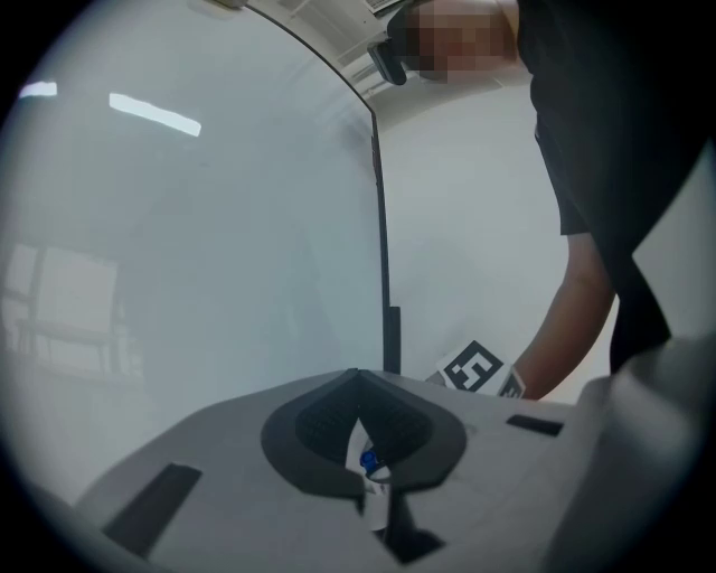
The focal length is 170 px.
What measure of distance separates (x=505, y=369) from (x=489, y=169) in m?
1.09

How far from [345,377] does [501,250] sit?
0.87 metres

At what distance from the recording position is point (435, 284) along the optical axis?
76.2 centimetres

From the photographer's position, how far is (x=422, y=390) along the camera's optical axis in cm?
7.4

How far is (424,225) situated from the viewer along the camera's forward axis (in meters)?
0.83

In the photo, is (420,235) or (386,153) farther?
(386,153)

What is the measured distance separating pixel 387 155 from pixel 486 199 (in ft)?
2.53

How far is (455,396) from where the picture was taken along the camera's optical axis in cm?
6.1

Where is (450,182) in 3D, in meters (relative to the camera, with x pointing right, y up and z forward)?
(0.516, 0.581, 0.785)

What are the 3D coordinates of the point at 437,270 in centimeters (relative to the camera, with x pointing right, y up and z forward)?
(38.6, 8.1, 76.6)

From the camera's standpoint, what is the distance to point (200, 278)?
0.10 meters

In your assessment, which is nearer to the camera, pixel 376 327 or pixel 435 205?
pixel 376 327

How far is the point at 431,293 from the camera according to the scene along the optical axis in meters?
0.77

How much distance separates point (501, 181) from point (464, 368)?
1.02 m

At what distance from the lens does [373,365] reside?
239 millimetres

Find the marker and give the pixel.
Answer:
(366, 459)

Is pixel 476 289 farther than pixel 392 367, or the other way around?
pixel 476 289

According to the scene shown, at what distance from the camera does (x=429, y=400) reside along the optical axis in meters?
0.06
